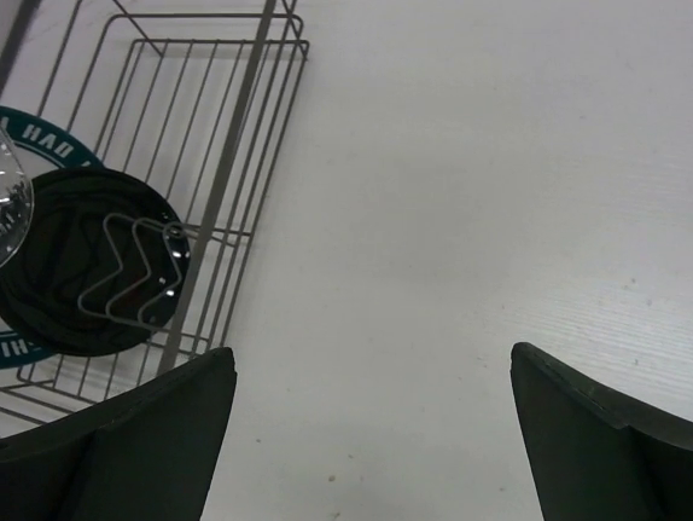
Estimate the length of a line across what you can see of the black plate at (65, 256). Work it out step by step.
Physical size ≈ 14.7 cm
Edges: (64, 353), (129, 176)
Apparent size = √((129 − 64)² + (353 − 176)²) = 189 px
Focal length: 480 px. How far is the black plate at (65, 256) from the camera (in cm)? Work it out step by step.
Depth = focal length × physical size ÷ apparent size = 480 × 14.7 ÷ 189 = 37.3 cm
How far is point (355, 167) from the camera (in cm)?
42.2
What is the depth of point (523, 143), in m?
0.389
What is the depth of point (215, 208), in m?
0.323
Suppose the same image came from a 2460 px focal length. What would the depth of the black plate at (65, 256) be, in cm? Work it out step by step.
Depth = focal length × physical size ÷ apparent size = 2460 × 14.7 ÷ 189 = 191.3 cm
